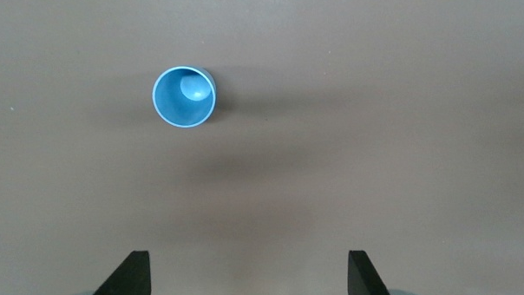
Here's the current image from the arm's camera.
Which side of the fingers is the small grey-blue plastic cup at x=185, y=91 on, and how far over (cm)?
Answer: 12.6 left
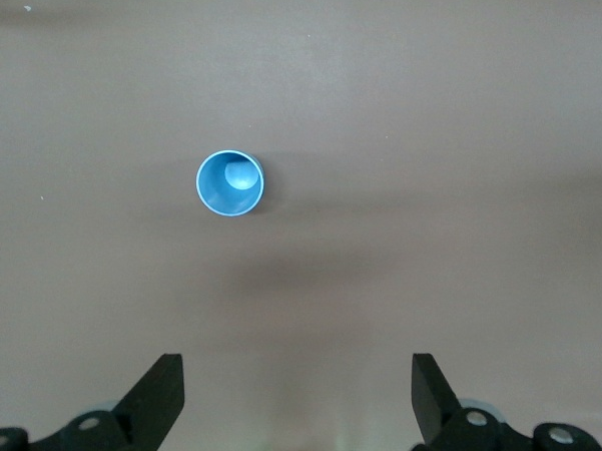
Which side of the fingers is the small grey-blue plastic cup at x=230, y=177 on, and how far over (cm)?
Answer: 12.4 left
